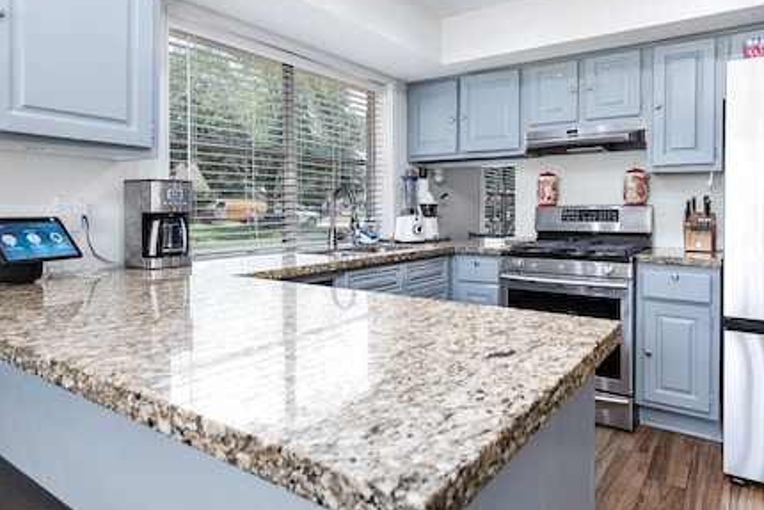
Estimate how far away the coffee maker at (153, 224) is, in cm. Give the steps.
Edges: (157, 179), (157, 269)
Actual size ≈ 37.2 cm
Size in pixels = 269 − 179 = 90 px
Focal length ≈ 490 px
Distance from the camera = focal length × actual size / size in pixels = 490 × 37.2 / 90 = 202.5 cm
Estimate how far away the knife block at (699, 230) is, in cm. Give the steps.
Edges: (699, 211), (699, 253)
Actual size ≈ 23.6 cm
Size in pixels = 253 − 211 = 42 px
Distance from the camera = focal length × actual size / size in pixels = 490 × 23.6 / 42 = 275.3 cm
